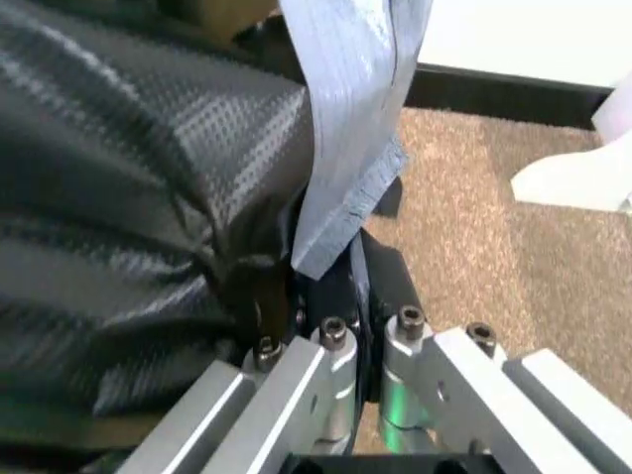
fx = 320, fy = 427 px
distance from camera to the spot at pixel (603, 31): 15in
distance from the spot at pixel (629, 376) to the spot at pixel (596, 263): 4in
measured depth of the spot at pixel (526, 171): 16in
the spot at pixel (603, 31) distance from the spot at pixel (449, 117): 7in
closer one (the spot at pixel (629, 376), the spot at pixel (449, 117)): the spot at pixel (629, 376)
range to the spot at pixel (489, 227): 16in
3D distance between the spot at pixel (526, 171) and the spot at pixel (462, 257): 5in
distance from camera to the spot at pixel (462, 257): 15in
